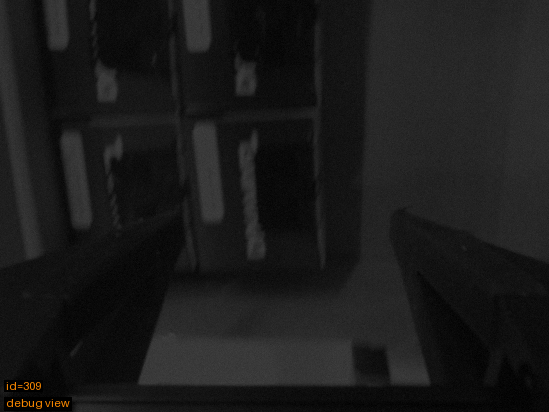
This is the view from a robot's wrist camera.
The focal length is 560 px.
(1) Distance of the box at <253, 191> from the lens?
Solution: 20.3 cm.
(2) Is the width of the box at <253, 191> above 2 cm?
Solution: Yes.
